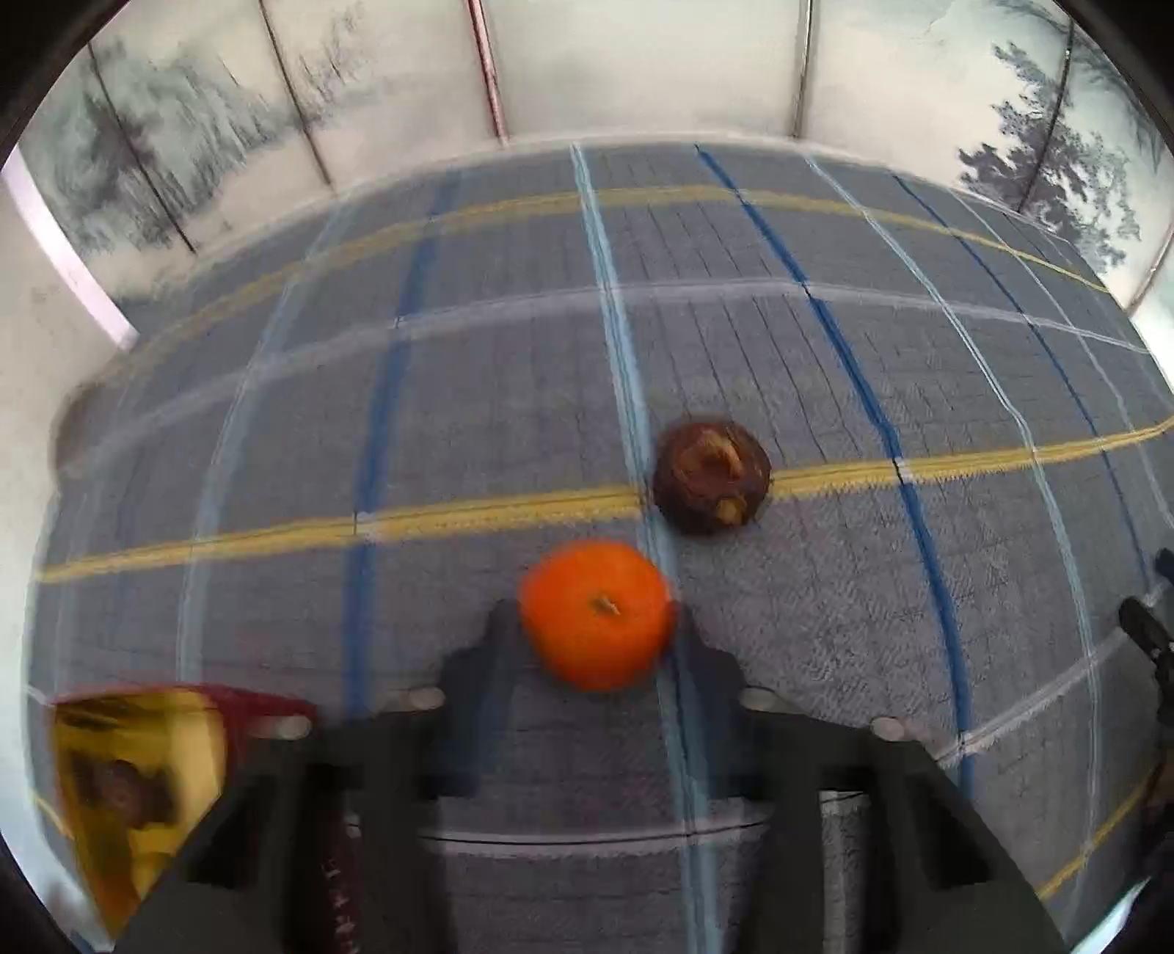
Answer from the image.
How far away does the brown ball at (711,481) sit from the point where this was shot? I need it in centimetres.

12.7

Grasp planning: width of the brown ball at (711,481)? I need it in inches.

1.4

